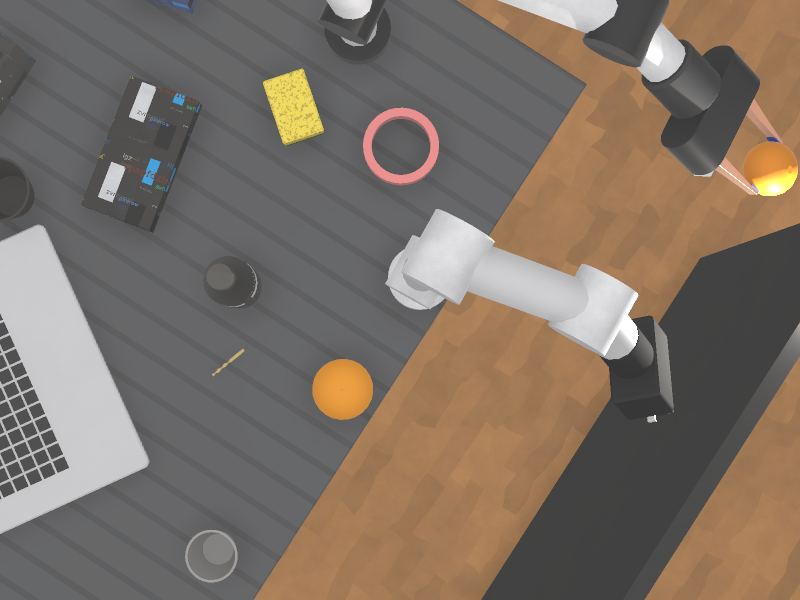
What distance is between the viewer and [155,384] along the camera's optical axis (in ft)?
6.982

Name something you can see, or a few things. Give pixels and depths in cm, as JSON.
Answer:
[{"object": "cup", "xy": [211, 555], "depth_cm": 211.6}]

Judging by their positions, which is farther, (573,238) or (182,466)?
(573,238)

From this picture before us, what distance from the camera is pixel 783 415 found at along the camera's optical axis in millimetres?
2919

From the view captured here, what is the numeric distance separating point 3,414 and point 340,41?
645 millimetres

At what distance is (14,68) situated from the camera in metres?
2.080

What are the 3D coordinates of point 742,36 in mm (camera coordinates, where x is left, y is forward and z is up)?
(-613, 2945, 471)

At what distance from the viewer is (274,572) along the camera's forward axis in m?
2.909

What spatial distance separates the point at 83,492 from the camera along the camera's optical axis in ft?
6.926

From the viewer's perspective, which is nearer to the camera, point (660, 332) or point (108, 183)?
point (660, 332)

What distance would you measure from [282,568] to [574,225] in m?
0.799

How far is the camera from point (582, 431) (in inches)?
114.88

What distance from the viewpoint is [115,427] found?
211.4 centimetres

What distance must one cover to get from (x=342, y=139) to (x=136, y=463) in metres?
0.495

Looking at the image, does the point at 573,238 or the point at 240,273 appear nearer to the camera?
the point at 240,273

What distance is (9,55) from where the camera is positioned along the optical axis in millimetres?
2033

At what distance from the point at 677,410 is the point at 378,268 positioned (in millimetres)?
449

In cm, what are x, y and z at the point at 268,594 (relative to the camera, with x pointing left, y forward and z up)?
(23.2, 290.7, -52.0)
